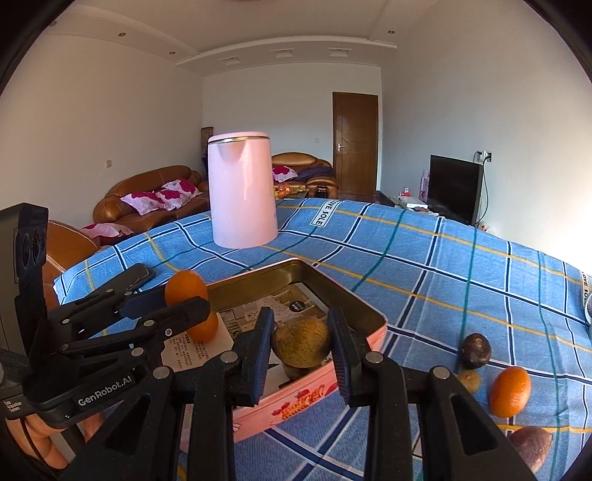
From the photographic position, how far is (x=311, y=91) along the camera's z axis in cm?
347.0

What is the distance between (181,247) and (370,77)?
15.483 ft

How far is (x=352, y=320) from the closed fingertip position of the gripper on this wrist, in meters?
0.114

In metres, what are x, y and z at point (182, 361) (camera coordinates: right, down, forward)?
(-0.115, 0.105, 0.187)

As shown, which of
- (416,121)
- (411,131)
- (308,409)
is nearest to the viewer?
(308,409)

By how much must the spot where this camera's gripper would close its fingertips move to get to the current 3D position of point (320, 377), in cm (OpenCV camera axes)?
(1.4, 4.8, 1.1)

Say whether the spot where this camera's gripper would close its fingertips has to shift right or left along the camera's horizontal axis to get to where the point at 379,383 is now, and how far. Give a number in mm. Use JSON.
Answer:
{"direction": "right", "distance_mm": 25}

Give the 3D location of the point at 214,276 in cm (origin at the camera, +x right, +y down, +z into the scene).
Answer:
(-12.8, 3.2, 32.9)

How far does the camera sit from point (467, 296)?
261 mm

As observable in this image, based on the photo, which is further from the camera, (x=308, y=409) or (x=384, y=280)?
(x=384, y=280)

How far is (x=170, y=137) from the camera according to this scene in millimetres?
2984

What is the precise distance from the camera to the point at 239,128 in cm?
383.6

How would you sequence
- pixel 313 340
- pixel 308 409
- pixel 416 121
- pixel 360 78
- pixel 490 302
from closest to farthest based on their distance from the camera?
pixel 313 340 → pixel 308 409 → pixel 490 302 → pixel 416 121 → pixel 360 78

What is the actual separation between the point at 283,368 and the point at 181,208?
8.189 feet

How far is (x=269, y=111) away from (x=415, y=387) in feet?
15.036

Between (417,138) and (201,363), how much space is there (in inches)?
121.41

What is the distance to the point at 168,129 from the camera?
2888mm

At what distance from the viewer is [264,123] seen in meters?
3.775

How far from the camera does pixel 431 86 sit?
166.1cm

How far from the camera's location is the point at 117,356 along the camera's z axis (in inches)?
2.96

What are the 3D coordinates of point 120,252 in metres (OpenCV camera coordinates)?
(-0.357, -0.005, 0.352)

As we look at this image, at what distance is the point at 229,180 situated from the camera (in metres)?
0.373

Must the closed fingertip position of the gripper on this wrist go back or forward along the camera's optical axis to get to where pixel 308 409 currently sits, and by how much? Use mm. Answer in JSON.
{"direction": "forward", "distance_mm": 23}

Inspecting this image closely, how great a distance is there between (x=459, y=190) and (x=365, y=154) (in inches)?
120.37

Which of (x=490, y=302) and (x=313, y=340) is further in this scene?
(x=490, y=302)

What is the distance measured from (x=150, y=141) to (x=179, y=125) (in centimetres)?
79.4
